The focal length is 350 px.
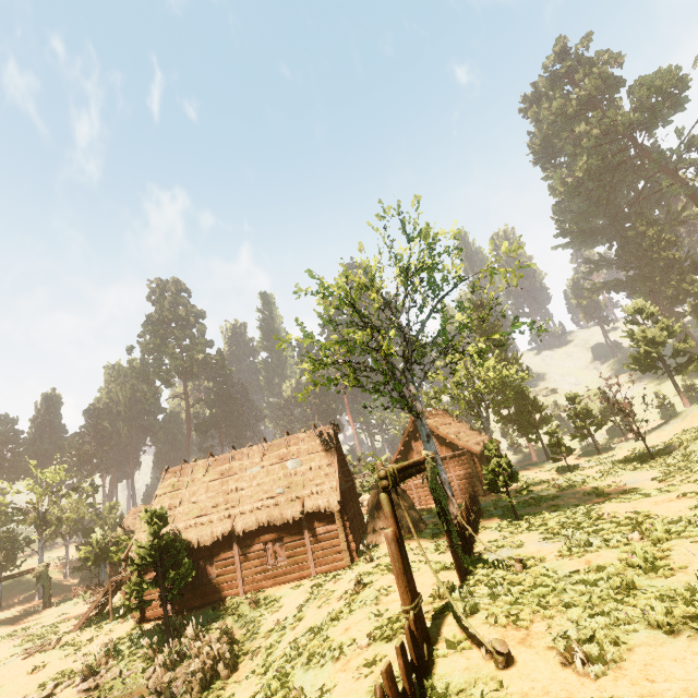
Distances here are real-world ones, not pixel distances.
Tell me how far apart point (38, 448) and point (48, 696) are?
71129 mm

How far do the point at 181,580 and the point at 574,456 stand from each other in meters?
37.1

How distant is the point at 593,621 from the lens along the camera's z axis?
21.0ft

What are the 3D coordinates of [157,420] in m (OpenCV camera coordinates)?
(-42.02, 15.68, 76.62)

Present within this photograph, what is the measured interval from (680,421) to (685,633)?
121 ft

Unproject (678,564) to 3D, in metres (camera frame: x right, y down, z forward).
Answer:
(7.34, 4.79, 7.77)

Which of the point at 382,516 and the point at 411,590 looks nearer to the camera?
the point at 411,590

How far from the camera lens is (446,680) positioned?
6.23 metres

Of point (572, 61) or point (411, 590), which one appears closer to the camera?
point (411, 590)

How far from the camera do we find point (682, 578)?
7.19 meters

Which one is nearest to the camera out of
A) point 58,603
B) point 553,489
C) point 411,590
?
point 411,590

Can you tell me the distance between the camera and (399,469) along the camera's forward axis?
879cm

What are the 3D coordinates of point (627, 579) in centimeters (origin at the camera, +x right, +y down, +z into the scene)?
(586, 485, 734)

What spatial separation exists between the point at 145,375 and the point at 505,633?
78.8 metres

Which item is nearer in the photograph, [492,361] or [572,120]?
[492,361]

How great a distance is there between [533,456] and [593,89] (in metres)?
62.5

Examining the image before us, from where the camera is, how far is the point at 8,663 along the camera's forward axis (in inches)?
707

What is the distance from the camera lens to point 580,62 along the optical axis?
67.1m

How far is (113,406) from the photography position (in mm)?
77562

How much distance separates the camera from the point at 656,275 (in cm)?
5356

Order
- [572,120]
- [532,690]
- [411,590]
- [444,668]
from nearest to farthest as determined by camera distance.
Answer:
[532,690] → [444,668] → [411,590] → [572,120]

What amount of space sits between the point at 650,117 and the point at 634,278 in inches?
958

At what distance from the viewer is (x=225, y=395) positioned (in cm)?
7606
